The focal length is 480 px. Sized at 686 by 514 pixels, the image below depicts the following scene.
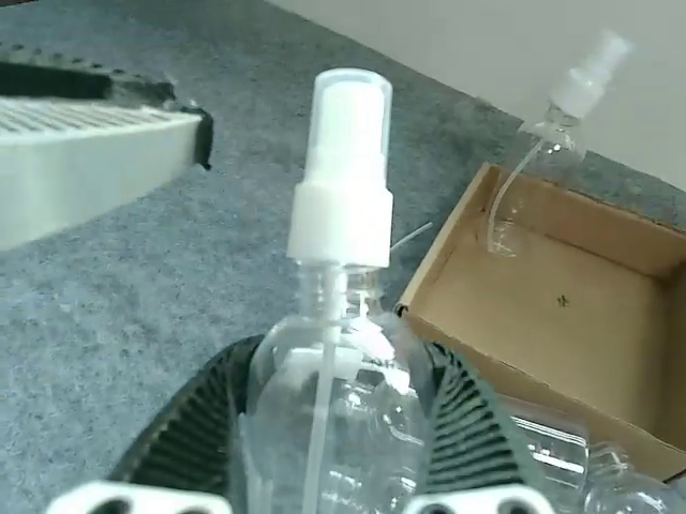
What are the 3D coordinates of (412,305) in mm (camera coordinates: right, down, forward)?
(31, 26, 257)

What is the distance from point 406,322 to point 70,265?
0.686 ft

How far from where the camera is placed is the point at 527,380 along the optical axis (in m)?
0.232

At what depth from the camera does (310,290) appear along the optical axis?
0.105 metres

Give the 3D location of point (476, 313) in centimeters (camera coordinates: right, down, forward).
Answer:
(7.6, 3.5, 30.1)

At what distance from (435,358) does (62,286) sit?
0.859 ft

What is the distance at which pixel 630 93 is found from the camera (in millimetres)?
395

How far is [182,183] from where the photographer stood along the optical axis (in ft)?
1.182

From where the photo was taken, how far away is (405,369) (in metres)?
0.101

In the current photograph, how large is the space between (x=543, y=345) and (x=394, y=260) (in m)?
0.106

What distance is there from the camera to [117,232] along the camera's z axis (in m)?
0.321

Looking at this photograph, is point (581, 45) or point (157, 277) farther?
point (581, 45)

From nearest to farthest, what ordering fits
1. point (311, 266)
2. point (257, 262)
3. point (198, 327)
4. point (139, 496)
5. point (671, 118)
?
point (139, 496) → point (311, 266) → point (198, 327) → point (257, 262) → point (671, 118)

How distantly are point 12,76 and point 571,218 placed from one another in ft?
1.062

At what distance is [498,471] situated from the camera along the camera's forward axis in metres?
0.079

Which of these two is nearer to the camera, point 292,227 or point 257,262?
point 292,227

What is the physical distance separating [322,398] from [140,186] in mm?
53

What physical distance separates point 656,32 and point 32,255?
1.509 feet

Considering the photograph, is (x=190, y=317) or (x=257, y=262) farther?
(x=257, y=262)

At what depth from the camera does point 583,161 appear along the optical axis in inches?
16.81

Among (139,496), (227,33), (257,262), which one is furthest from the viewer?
(227,33)

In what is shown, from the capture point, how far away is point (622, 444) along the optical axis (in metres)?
0.230

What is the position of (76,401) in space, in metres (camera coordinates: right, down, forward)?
(-0.138, 0.072, 0.241)
